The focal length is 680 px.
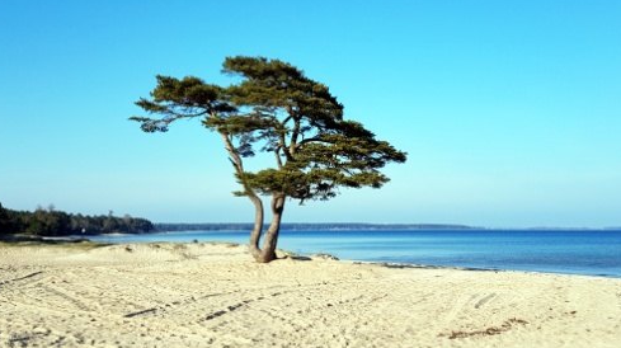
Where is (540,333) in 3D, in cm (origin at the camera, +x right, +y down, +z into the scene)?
(388, 268, 1140)

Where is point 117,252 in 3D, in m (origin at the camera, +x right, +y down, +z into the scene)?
(-8.75, 3.53, 31.18)

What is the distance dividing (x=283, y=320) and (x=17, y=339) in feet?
14.3

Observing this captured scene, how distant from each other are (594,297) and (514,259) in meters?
34.2

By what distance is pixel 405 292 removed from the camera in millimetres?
16920

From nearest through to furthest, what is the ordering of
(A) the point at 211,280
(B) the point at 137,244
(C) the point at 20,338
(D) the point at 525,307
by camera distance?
(C) the point at 20,338 < (D) the point at 525,307 < (A) the point at 211,280 < (B) the point at 137,244

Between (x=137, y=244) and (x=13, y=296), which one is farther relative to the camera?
(x=137, y=244)

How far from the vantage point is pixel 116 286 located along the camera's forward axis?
17188mm

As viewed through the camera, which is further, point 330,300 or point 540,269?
point 540,269

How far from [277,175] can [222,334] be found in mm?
11050

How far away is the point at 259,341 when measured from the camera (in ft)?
32.7

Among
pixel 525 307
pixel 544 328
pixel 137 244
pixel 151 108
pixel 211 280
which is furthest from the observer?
pixel 137 244

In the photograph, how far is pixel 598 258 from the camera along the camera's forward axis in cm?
5196

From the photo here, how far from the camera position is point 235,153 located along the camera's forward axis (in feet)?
78.7

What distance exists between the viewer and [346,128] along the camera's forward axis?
23.0 metres

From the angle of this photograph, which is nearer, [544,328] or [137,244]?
[544,328]

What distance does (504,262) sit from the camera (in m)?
45.6

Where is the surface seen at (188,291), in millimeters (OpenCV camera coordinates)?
(-2890, 2785, 16312)

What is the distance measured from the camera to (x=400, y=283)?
63.3 ft

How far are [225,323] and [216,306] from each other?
6.49 ft

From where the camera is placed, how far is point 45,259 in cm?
2963

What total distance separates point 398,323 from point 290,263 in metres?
11.6

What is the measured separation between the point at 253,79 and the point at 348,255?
32.1 meters
